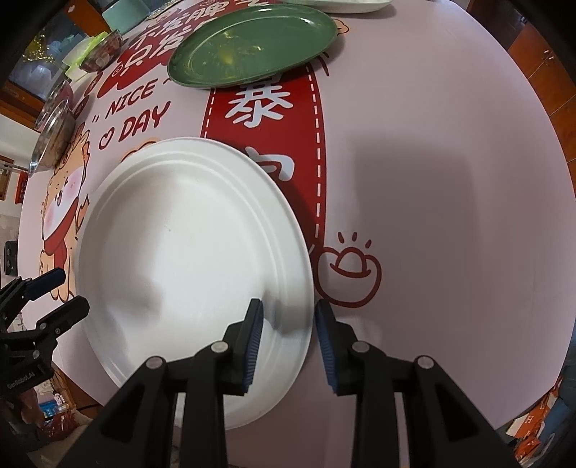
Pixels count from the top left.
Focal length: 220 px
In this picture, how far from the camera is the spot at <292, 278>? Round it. approx. 5 in
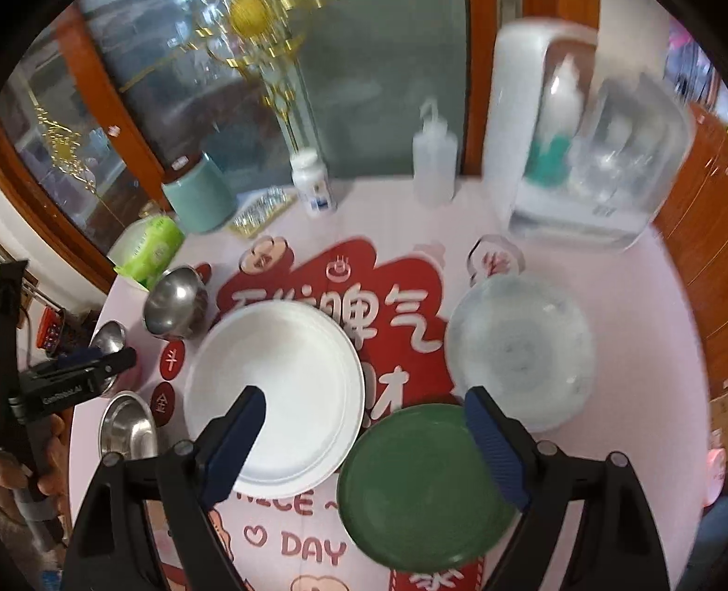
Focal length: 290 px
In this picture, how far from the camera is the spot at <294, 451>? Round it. approx. 10 in
